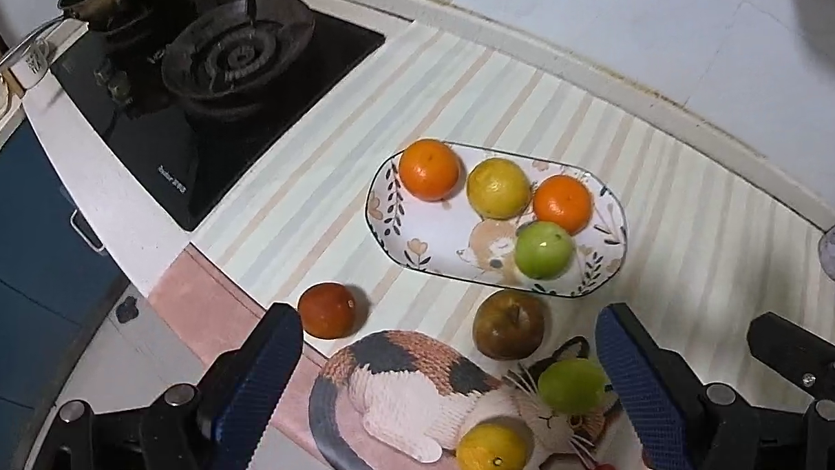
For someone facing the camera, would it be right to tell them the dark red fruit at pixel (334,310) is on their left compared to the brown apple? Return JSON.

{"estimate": "no"}

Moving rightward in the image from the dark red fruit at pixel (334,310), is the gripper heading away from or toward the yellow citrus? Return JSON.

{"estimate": "toward"}

